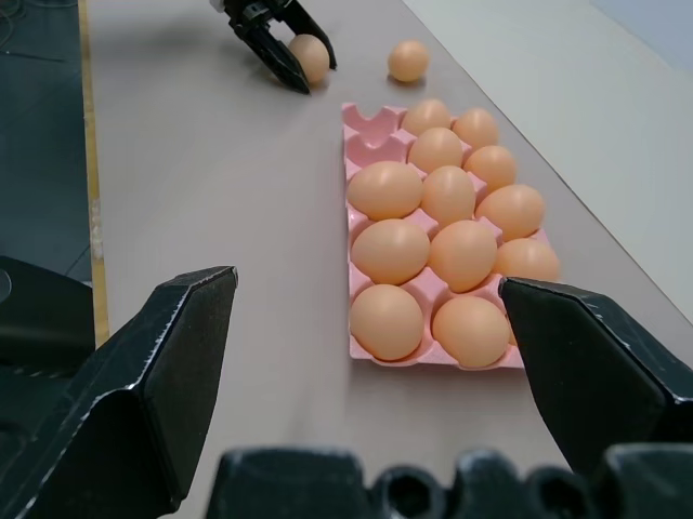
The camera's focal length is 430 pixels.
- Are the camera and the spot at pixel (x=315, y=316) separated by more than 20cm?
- Yes
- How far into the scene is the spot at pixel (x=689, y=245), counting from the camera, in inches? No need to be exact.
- 14in
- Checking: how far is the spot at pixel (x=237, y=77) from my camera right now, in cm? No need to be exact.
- 41cm
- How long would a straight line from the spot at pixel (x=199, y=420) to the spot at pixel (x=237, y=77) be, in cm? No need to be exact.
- 40cm
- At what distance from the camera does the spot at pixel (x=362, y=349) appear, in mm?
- 224mm
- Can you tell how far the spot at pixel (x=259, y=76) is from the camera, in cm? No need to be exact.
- 42cm
